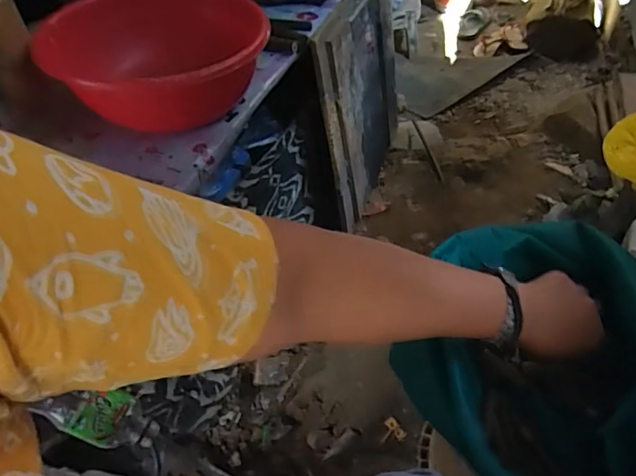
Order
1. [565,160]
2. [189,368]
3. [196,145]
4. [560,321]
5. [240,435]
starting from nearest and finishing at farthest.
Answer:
1. [189,368]
2. [560,321]
3. [196,145]
4. [240,435]
5. [565,160]

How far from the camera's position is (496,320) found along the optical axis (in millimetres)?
414

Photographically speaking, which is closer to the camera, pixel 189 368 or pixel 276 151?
pixel 189 368

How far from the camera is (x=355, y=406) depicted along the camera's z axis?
855 millimetres

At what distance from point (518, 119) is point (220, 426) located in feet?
4.210

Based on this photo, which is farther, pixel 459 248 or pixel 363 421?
pixel 363 421

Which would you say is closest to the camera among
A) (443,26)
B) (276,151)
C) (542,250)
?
(542,250)

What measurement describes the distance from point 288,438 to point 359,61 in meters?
0.766

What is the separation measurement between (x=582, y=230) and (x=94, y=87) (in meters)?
0.625

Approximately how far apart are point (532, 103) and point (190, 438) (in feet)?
4.928

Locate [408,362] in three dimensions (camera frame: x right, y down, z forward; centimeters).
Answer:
(8.8, 11.8, 46.9)

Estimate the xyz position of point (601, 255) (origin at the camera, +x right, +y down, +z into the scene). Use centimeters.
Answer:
(30.6, 1.9, 51.1)

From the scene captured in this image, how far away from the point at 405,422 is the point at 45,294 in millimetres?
743

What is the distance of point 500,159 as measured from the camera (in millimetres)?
1279

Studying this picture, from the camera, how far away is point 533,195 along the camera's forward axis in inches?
48.04

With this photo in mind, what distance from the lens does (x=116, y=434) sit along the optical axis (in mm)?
554

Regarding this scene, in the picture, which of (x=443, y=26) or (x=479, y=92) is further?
(x=443, y=26)

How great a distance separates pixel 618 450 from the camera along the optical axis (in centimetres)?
38.1

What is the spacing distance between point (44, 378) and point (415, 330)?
25.8 cm

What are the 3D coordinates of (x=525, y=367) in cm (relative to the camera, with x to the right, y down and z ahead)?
(22.3, 13.9, 51.4)

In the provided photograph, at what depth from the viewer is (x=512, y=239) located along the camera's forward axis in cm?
54.0

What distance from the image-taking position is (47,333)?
0.217m

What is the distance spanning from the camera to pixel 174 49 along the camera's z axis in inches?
31.83
